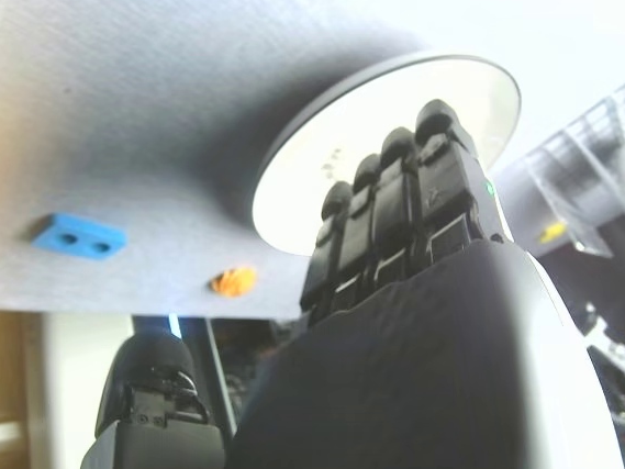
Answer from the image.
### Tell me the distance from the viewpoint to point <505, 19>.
Looks like 0.206 metres.

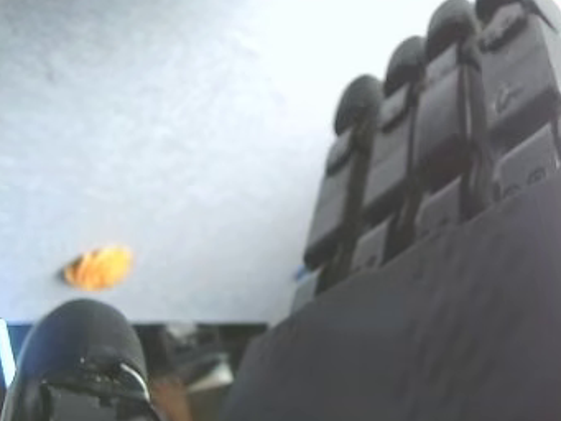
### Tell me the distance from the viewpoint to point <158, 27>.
Looks like 0.237 metres.

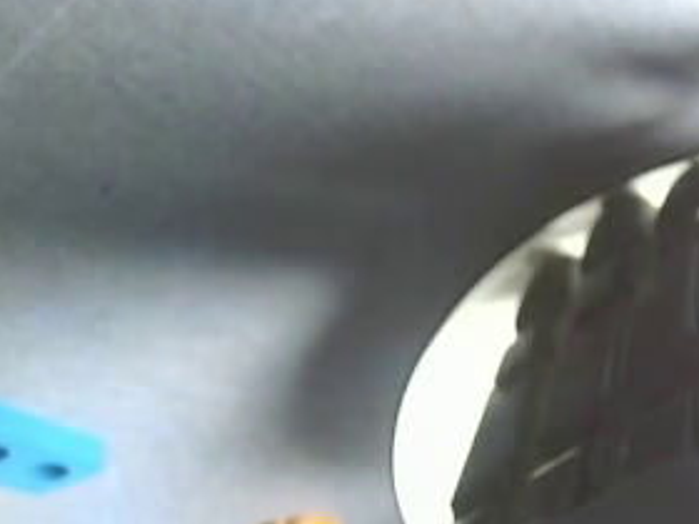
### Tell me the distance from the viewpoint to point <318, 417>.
Looks like 0.262 metres.

